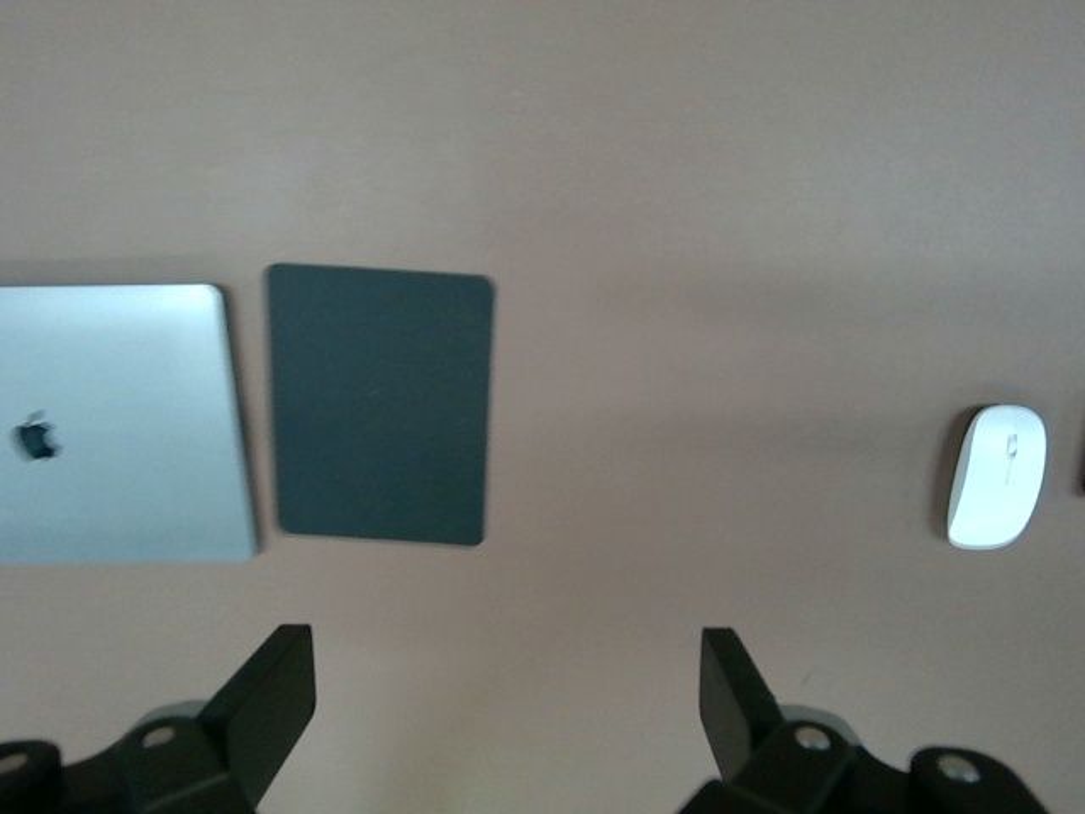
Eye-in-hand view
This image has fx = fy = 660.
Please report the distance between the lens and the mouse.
Approximately 476 mm.
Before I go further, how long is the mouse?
It's about 113 mm long.
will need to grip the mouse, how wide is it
Approximately 62 mm.
